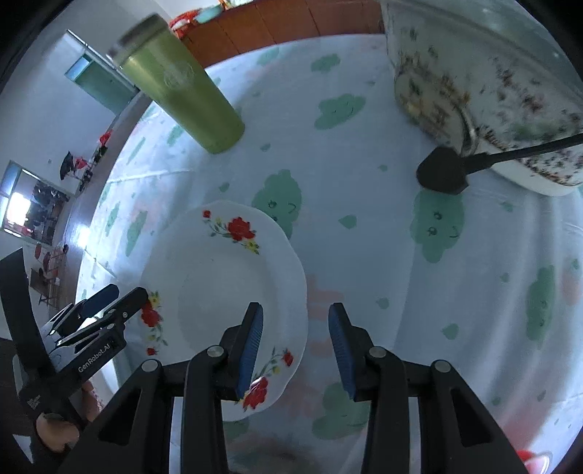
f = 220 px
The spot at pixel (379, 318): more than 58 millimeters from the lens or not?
yes

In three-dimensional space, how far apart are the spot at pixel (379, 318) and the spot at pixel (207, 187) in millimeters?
roughly 213 millimeters

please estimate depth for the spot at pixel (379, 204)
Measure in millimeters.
roughly 162 millimeters

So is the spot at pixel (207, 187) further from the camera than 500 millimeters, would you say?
no

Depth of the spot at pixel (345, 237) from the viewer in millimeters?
roughly 165 millimeters

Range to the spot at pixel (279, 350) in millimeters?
roughly 135 millimeters

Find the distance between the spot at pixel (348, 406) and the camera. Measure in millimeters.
roughly 130 millimeters

